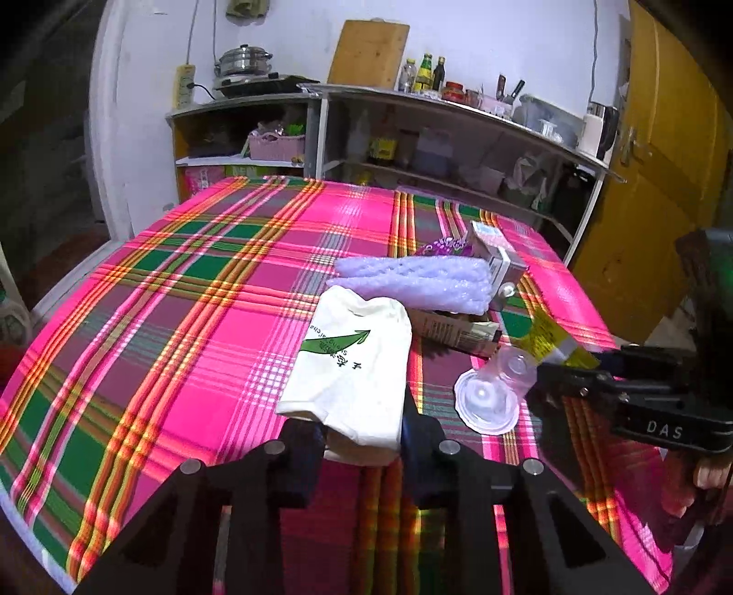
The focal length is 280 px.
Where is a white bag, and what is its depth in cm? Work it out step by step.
Location: (353, 366)
Opposite edges: (299, 350), (404, 392)
Size in the image = √((404 - 299)² + (392 - 350)²) = 113 px
Real size ≈ 4.4 cm
Depth = focal length × real size / size in the image = 280 × 4.4 / 113 = 10.9 cm
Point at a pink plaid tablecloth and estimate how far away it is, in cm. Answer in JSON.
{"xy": [220, 330], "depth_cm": 17.8}
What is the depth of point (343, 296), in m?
0.137
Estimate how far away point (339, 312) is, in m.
0.131
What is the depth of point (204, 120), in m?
0.897
